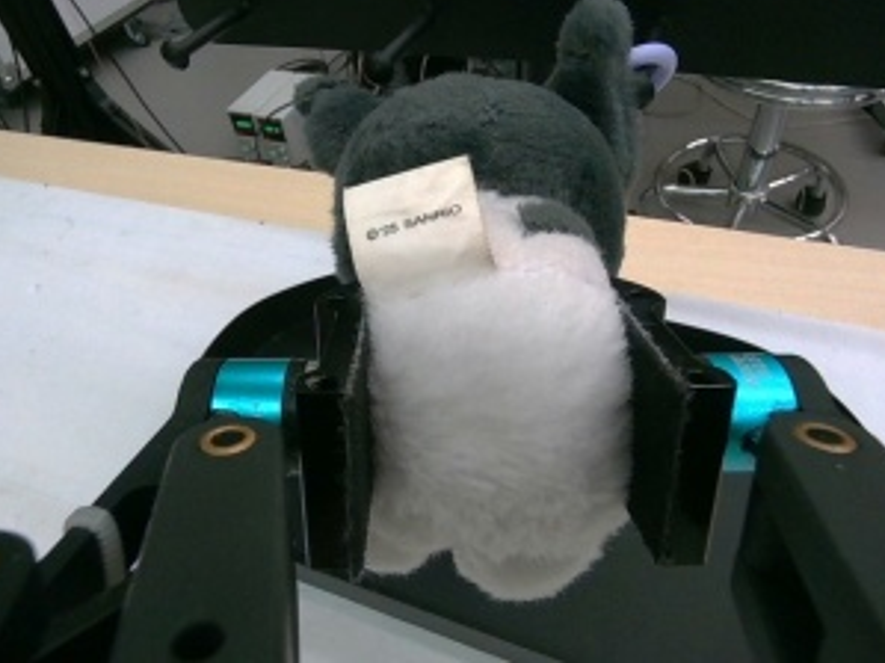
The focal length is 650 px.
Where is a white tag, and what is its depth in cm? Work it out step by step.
Position in the image: (412, 226)
Edges: (350, 246), (482, 210)
Size in pixels = √((482 − 350)² + (246 − 210)²) = 137 px
Actual size ≈ 2.0 cm
Distance = focal length × actual size / size in pixels = 650 × 2.0 / 137 = 9.5 cm
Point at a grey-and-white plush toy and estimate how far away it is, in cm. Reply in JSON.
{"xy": [501, 383], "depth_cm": 8.5}
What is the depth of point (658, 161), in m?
1.422
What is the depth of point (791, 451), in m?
0.066
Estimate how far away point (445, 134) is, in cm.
11.5
